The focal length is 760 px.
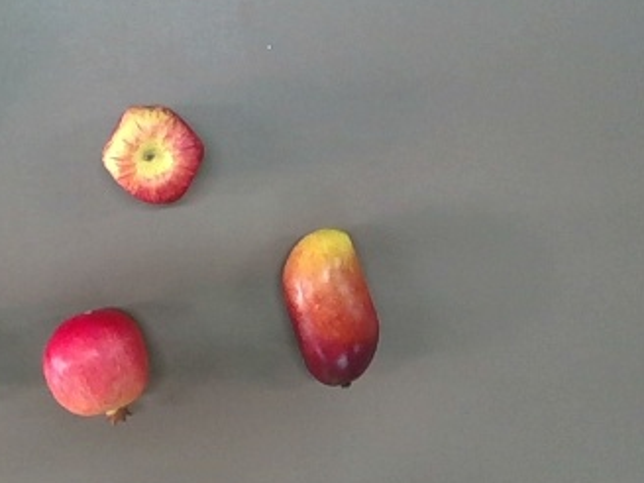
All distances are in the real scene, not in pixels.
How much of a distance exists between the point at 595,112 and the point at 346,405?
30.5 cm

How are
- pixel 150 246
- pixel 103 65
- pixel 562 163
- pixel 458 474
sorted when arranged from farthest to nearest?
pixel 458 474
pixel 562 163
pixel 150 246
pixel 103 65

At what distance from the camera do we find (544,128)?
61.3 cm

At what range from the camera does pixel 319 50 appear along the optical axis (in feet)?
1.875

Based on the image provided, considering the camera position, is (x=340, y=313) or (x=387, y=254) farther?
(x=387, y=254)

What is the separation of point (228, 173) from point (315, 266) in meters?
0.098

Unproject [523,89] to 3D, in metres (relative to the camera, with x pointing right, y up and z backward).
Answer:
(0.152, 0.117, -0.603)

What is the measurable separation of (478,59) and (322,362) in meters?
0.257

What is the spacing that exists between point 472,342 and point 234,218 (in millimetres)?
222

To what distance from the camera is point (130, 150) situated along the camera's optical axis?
0.505 meters

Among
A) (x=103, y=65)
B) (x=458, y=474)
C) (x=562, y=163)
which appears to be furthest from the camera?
(x=458, y=474)

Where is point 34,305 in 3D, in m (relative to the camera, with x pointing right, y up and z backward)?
(-0.227, -0.050, -0.579)

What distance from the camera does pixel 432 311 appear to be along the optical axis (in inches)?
24.89

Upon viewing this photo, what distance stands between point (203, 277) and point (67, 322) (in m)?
0.110

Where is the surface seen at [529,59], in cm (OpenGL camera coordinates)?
(15.6, 13.9, -59.9)

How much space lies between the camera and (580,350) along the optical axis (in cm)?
66.1

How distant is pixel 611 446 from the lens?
2.253 ft

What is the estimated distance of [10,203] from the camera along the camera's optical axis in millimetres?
559

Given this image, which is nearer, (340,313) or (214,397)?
(340,313)

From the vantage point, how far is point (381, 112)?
58.9 centimetres

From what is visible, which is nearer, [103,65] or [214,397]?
[103,65]

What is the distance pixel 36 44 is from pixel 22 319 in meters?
0.213

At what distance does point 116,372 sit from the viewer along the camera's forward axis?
0.539 m
